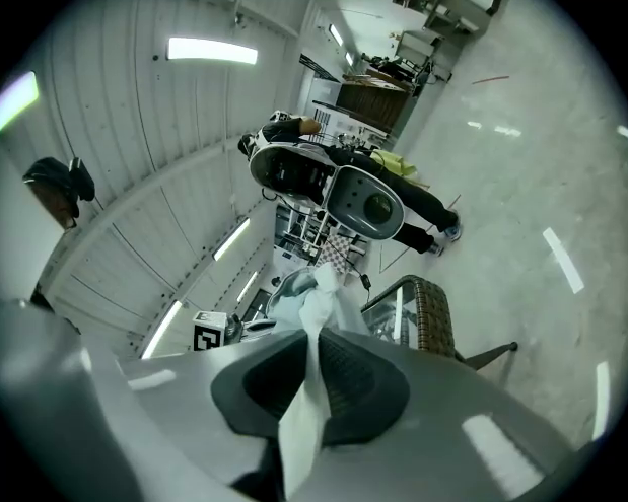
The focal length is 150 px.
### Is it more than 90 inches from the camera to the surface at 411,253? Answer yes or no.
No

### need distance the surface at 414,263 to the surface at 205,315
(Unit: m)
1.508 meters

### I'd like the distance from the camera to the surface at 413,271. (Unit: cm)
122.0 centimeters

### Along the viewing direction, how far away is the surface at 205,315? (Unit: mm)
252 millimeters

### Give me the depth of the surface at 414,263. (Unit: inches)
49.2 inches

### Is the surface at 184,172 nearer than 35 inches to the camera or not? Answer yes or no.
No

